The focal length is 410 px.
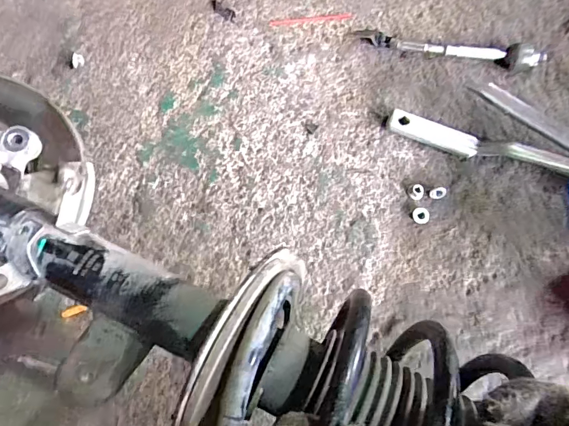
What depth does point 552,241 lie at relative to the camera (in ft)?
1.741

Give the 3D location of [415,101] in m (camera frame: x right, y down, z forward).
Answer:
(0.183, -0.156, 0.579)

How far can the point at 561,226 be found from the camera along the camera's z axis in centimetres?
53.1

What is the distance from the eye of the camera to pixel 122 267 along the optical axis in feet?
0.958

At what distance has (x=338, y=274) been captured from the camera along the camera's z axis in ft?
1.681

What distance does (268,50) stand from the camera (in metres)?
0.589

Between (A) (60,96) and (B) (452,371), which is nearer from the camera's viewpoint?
(B) (452,371)

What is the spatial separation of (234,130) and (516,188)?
0.381m

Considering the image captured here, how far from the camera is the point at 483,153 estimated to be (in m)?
0.543

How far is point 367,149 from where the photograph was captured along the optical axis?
555mm

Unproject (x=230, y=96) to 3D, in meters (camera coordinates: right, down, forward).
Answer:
(-0.074, -0.160, 0.570)

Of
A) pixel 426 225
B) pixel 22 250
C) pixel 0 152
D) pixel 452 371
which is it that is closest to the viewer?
pixel 452 371

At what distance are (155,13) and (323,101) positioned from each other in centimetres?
28.1

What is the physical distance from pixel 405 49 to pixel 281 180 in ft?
0.864

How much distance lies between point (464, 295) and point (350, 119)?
0.270 m

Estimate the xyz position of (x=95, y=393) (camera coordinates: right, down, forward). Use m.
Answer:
(-0.120, 0.115, 0.264)

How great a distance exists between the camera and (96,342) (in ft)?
0.931

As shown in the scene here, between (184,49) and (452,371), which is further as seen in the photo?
(184,49)

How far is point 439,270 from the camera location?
0.518m

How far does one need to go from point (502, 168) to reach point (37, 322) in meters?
0.617

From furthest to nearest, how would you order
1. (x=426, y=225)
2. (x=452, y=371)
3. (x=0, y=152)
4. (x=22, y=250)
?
(x=426, y=225)
(x=0, y=152)
(x=22, y=250)
(x=452, y=371)

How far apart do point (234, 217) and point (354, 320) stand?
0.988 feet

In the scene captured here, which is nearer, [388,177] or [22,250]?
[22,250]
